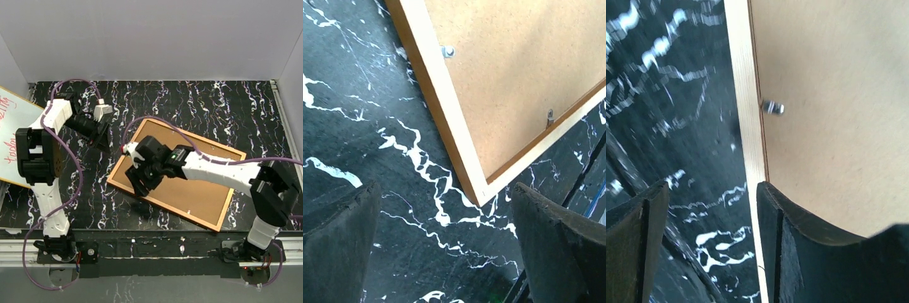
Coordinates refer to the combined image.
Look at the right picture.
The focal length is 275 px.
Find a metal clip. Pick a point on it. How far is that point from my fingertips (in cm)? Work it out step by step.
Where the fingertips would meet: at (710, 186), depth ≈ 14.9 cm
Metal clip: at (773, 107), depth ≈ 19.3 cm
Forward = object depth - fingertip depth = 19.3 - 14.9 = 4.4 cm
Right of the fingertips ≈ 4.2 cm
Down from the fingertips ≈ -5.0 cm
Straight-line distance = sqrt(forward^2 + right^2 + down^2) = sqrt(4.4^2 + 4.2^2 + (-5.0)^2) = 7.9 cm
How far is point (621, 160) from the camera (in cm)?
26.4
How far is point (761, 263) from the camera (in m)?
0.25
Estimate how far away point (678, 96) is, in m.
0.22
